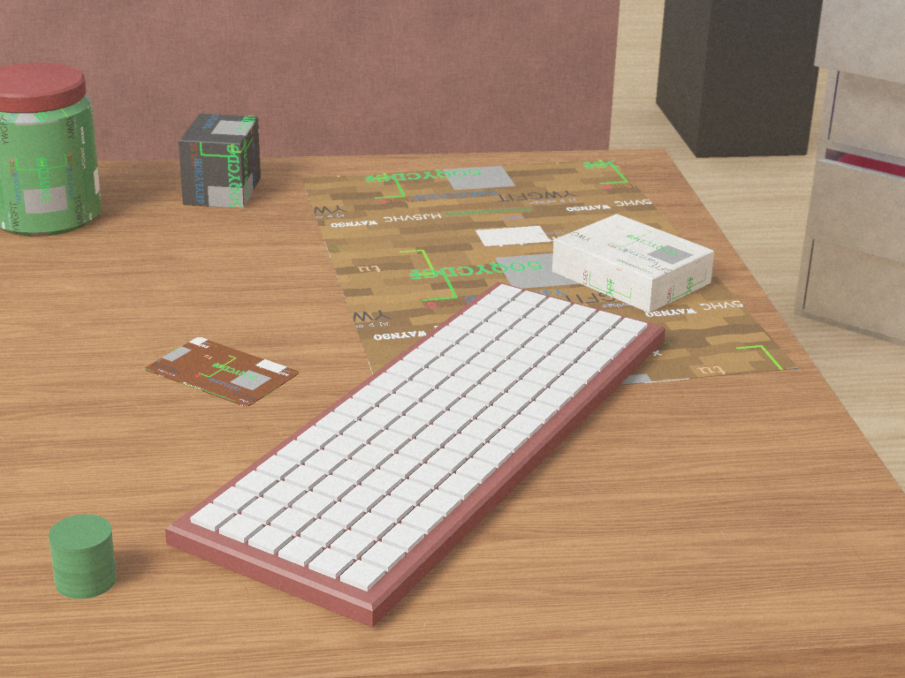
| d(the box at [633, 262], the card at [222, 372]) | 30.3 cm. |
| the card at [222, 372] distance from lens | 95.1 cm. |
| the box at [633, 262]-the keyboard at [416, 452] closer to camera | The keyboard. |
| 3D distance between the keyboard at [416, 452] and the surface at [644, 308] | 26.9 cm. |
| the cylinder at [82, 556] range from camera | 73.1 cm. |
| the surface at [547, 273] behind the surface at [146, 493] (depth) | 26.8 cm. |
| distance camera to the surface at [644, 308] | 104.1 cm. |
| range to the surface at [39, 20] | 147.5 cm. |
